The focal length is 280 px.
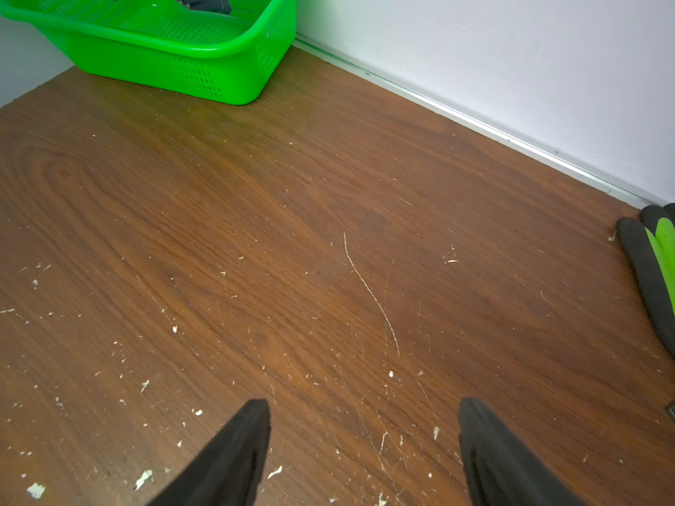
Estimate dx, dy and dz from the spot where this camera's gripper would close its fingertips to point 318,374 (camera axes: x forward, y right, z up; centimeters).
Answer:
(17.6, -2.5, -5.6)

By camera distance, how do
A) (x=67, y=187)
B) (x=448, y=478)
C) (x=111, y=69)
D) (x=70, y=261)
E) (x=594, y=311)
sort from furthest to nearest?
(x=111, y=69)
(x=67, y=187)
(x=70, y=261)
(x=594, y=311)
(x=448, y=478)

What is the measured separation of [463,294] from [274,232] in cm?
22.3

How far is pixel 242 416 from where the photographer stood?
0.082 m

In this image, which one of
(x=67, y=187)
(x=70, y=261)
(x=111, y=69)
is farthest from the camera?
(x=111, y=69)

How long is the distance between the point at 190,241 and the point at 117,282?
0.273ft

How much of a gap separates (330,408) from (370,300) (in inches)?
4.07

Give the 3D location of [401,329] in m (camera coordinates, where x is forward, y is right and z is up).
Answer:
(0.286, 0.065, -0.073)

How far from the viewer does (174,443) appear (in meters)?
0.249

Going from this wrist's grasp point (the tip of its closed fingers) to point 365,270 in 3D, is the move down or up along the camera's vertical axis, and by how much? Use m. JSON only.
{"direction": "up", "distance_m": 0.032}

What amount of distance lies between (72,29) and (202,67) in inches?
6.47

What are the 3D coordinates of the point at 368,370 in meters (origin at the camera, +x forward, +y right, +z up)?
(0.270, 0.030, -0.104)

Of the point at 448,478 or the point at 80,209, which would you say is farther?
the point at 80,209

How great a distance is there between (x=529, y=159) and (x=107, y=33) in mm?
570

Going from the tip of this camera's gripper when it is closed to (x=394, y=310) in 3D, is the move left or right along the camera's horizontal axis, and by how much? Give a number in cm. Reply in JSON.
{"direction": "right", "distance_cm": 5.2}

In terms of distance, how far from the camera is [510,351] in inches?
10.84

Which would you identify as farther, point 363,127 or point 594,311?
point 363,127

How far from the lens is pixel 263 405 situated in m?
0.096

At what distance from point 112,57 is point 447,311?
21.70 inches

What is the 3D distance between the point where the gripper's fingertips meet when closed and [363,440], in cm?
18.1

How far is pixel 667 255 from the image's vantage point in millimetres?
298

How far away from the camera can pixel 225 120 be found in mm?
428

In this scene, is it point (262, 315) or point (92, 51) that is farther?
point (92, 51)

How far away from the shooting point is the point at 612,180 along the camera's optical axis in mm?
368

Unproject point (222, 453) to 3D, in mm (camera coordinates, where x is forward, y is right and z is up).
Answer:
(70, -28, -45)

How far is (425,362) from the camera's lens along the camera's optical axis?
27.3 cm

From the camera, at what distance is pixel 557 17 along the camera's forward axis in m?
0.299
